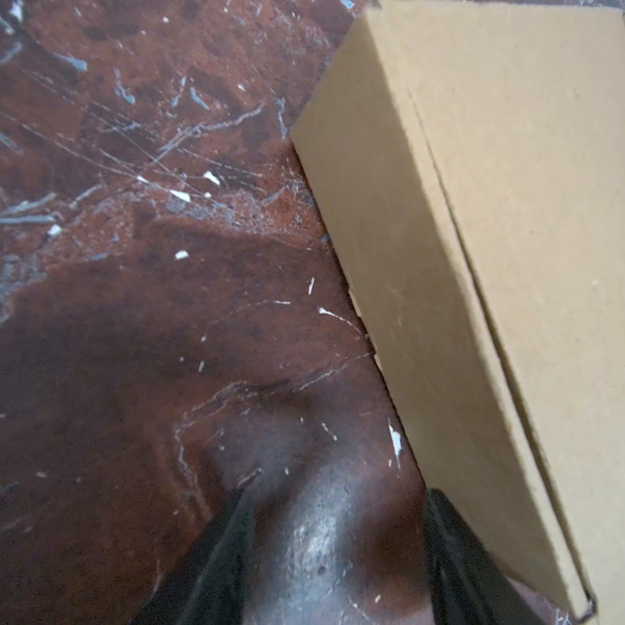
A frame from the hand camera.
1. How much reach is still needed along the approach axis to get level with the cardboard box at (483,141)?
4.1 cm.
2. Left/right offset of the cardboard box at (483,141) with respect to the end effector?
3.9 cm right.
